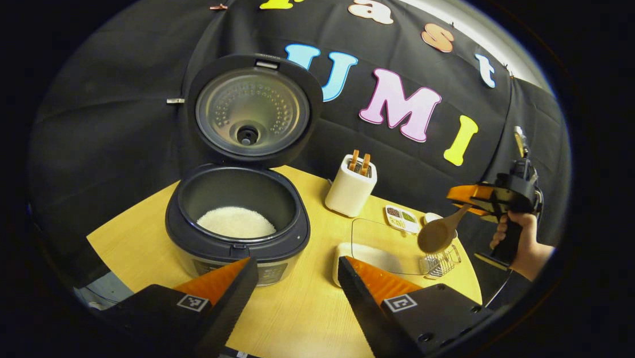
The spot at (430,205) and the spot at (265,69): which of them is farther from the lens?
The spot at (430,205).
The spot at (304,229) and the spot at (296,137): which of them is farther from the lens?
The spot at (296,137).
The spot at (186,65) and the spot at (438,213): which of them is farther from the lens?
The spot at (438,213).
